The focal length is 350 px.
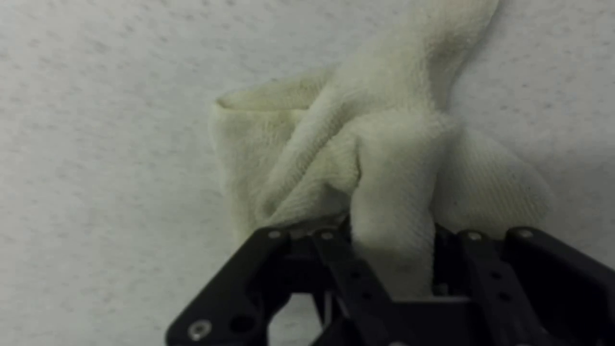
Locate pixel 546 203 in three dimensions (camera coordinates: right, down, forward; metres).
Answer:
(0.097, 0.012, 0.143)

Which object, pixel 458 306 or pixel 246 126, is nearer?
pixel 458 306

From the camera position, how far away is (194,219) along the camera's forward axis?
0.536ft

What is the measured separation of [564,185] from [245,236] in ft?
0.51

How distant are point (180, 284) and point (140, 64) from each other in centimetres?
10.3

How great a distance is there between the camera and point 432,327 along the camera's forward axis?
0.09 meters

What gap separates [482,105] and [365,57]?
0.06 metres

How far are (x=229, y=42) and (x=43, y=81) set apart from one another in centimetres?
7.7

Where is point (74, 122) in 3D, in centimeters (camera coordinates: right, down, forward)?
(-9.8, -2.2, 14.8)

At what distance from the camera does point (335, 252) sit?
0.11 m

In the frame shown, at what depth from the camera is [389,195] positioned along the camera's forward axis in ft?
0.42

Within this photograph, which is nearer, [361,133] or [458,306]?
[458,306]

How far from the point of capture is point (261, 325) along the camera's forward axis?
87 mm

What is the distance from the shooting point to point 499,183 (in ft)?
0.46

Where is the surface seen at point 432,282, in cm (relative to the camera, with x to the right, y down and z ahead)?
(3.7, 3.2, 10.5)

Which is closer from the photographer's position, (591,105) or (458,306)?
(458,306)

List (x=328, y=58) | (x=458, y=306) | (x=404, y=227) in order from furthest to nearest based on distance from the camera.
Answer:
(x=328, y=58), (x=404, y=227), (x=458, y=306)

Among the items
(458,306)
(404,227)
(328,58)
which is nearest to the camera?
(458,306)

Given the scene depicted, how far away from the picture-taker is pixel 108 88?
0.14 meters

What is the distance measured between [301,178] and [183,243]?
69 mm

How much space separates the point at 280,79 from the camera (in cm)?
14.8

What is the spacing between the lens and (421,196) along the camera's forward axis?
5.07 inches

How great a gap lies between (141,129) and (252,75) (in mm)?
53
